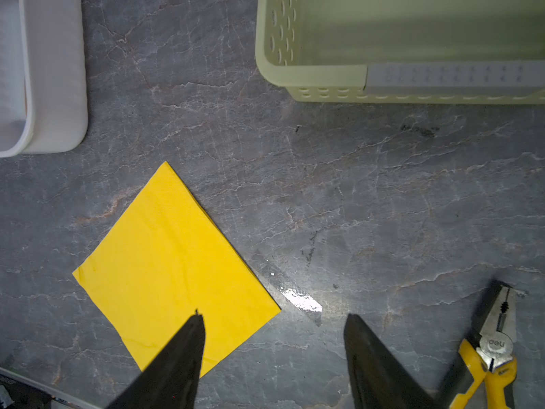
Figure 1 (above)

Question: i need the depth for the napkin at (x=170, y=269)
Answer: approx. 272 mm

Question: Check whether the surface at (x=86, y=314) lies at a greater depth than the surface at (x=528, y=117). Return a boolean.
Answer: true

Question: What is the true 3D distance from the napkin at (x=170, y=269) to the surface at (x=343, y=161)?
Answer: approx. 223 mm

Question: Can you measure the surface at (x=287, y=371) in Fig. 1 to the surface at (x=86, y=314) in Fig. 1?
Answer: approx. 284 mm

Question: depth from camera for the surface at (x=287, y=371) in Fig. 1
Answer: approx. 245 mm

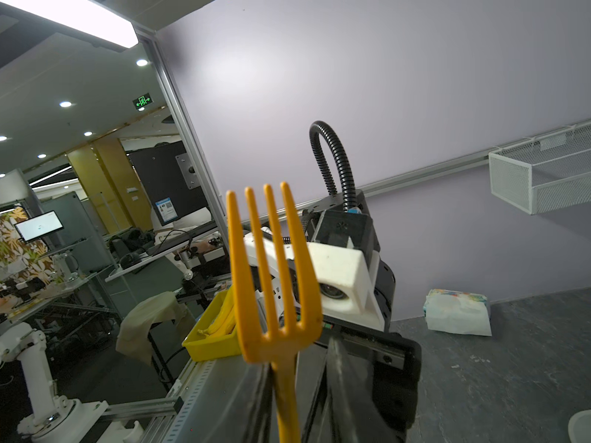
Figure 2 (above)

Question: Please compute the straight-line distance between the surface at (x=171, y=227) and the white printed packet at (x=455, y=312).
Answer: approx. 881 mm

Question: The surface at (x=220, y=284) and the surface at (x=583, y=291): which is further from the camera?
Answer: the surface at (x=220, y=284)

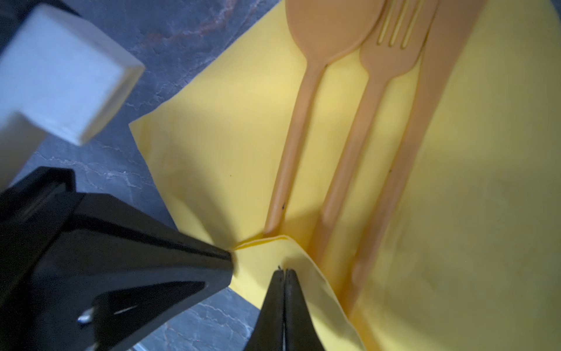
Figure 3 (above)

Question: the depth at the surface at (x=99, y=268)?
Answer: approx. 75 mm

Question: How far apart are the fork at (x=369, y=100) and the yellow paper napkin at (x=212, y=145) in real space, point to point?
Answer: approx. 91 mm

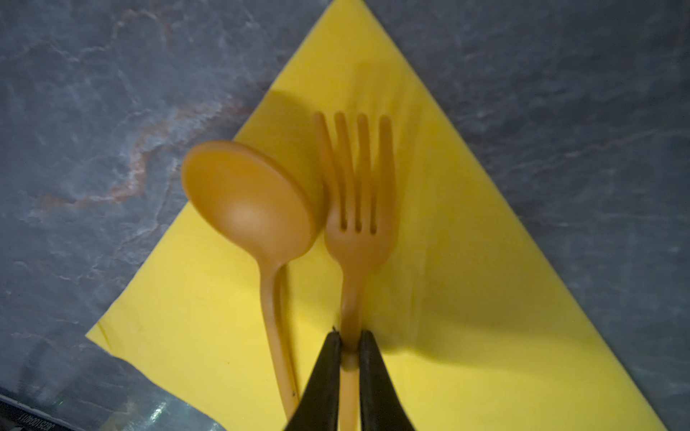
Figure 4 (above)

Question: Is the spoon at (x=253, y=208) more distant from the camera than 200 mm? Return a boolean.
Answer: false

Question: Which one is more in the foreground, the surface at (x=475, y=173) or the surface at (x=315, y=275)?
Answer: the surface at (x=475, y=173)

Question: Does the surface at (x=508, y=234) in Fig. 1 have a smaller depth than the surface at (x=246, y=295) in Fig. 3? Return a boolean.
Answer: false

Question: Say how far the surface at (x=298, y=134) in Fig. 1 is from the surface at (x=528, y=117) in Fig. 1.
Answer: approx. 174 mm

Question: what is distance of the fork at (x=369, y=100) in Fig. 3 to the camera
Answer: approx. 88 mm

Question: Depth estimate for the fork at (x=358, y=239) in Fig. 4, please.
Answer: approx. 77 mm

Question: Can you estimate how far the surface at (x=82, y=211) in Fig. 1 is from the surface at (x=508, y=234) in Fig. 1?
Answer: approx. 454 mm

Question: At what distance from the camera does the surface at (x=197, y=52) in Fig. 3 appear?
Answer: approx. 122 mm

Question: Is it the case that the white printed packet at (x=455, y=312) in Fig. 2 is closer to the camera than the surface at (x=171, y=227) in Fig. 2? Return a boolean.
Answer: true

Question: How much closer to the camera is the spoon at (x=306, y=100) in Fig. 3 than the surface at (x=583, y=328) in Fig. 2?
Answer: 446 mm

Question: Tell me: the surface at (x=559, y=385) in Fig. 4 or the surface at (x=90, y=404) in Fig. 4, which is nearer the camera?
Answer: the surface at (x=559, y=385) in Fig. 4

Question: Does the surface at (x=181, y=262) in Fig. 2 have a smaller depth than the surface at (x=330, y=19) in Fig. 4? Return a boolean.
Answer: false

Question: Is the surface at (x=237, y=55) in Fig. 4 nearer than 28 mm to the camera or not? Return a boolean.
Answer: false

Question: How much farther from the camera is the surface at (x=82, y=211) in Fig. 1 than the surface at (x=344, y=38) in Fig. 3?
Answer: 217 mm

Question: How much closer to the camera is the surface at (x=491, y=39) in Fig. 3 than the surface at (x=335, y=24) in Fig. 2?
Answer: 513 mm

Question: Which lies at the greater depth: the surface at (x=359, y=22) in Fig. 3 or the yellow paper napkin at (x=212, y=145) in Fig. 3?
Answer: the yellow paper napkin at (x=212, y=145) in Fig. 3

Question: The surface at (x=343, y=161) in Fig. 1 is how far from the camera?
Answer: approx. 208 mm

